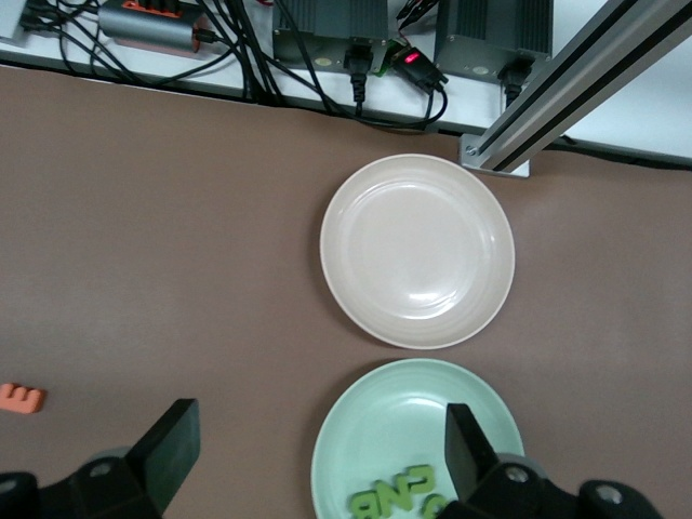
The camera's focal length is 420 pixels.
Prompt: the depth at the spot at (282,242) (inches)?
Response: 16.7 inches from the camera.

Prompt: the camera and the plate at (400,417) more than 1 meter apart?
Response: no

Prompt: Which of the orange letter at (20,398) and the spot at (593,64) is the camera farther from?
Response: The orange letter at (20,398).

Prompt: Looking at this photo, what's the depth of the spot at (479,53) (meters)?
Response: About 0.446 meters from the camera.

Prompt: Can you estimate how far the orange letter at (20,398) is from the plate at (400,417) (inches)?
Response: roughly 13.3 inches

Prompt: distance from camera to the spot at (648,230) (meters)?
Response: 0.485 meters from the camera.

